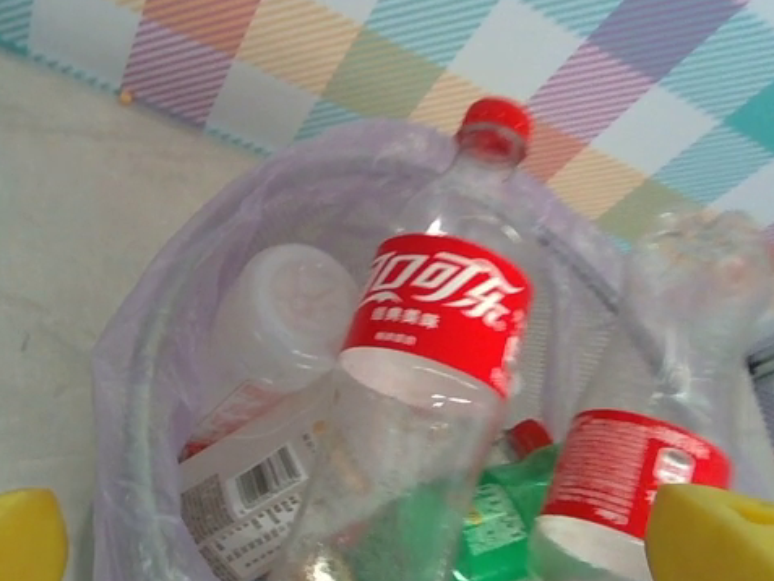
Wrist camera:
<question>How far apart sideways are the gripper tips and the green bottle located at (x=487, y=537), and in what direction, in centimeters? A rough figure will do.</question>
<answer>right: 6 centimeters</answer>
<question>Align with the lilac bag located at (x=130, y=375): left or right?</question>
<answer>left</answer>
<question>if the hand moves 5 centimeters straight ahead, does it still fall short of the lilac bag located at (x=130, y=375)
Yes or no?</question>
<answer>yes</answer>
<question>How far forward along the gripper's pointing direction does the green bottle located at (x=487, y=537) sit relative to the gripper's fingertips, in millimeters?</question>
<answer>about 119 millimeters</answer>
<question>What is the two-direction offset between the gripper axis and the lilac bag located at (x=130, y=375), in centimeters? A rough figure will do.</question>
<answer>left: 6 centimeters, down: 3 centimeters</answer>
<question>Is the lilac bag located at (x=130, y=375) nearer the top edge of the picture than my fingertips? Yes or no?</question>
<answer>yes</answer>
